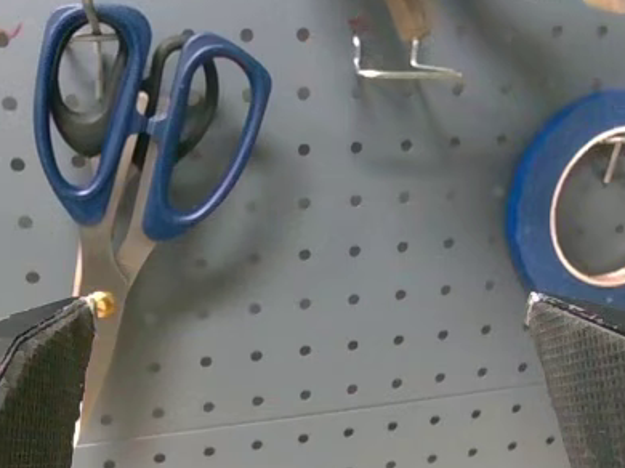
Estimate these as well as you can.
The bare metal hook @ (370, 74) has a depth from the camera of 27.9 cm.
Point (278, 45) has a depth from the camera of 26.7 cm.
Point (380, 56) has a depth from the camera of 28.0 cm.
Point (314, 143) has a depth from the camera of 28.2 cm.
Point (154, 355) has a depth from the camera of 28.6 cm.
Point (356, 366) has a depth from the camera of 31.8 cm.
